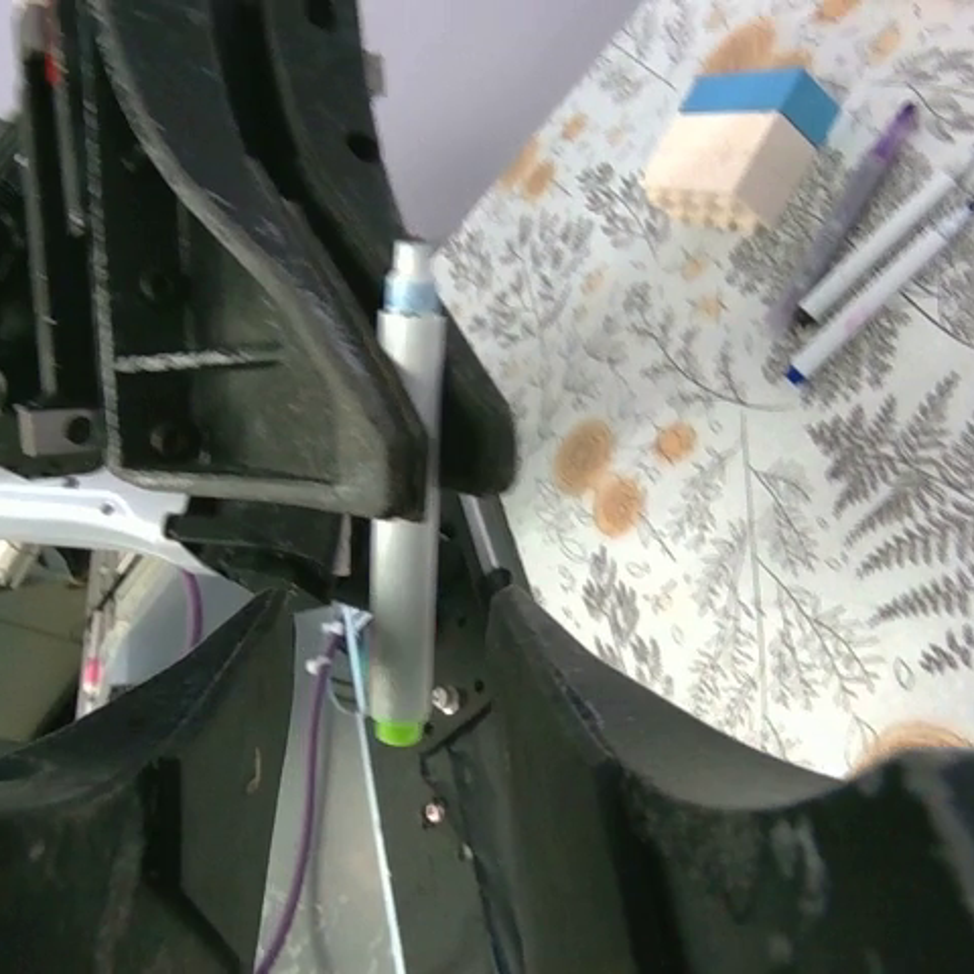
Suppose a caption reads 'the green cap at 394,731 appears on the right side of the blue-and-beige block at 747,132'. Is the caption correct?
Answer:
No.
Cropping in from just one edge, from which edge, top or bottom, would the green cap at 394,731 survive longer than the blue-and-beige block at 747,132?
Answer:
Top.
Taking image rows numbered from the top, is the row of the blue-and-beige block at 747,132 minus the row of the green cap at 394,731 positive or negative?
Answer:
Negative.
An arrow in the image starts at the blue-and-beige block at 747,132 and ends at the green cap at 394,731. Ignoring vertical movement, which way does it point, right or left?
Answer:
Left.
